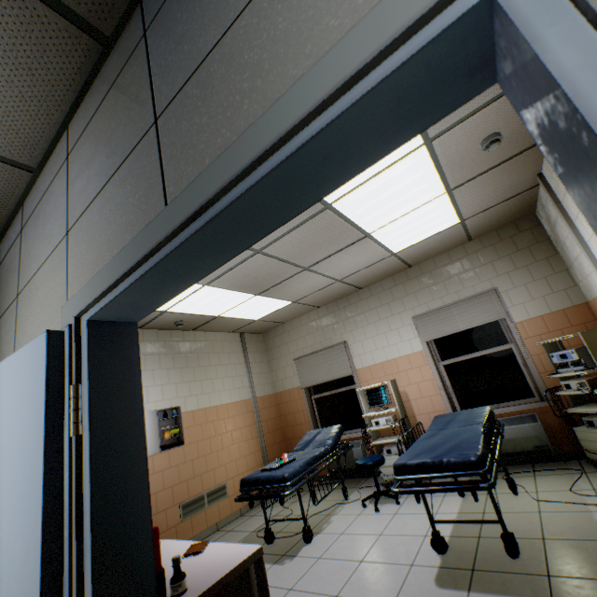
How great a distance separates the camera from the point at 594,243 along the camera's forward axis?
2.90 meters

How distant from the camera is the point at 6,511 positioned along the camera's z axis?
110 centimetres

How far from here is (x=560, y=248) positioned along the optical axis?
408 cm

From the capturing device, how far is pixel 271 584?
2877 mm

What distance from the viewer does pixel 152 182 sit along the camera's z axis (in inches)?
40.1

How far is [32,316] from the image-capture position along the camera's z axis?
1649mm

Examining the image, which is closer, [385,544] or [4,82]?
[4,82]

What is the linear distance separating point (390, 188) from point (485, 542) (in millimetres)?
3379

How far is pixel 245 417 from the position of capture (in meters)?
5.98

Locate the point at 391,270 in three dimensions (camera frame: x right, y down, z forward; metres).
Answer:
(1.64, -0.50, 5.27)

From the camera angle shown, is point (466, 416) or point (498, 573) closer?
point (498, 573)

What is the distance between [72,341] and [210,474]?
15.4 ft

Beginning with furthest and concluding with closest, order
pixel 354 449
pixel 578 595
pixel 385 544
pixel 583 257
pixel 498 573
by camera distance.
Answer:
pixel 354 449, pixel 583 257, pixel 385 544, pixel 498 573, pixel 578 595

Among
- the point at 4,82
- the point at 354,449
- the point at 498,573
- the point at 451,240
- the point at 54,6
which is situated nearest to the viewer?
the point at 54,6

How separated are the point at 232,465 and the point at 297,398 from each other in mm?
1826

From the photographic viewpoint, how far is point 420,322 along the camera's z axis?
16.9 feet

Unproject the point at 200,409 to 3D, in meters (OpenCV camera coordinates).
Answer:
(-1.73, 1.96, 5.25)

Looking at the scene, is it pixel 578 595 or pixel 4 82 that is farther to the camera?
pixel 578 595

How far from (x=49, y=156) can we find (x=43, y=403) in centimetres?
157

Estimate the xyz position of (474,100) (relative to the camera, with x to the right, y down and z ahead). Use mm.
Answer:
(1299, -1464, 2205)

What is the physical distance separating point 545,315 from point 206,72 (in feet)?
16.8

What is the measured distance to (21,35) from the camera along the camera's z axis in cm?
129

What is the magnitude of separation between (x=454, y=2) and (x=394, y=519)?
14.6 ft
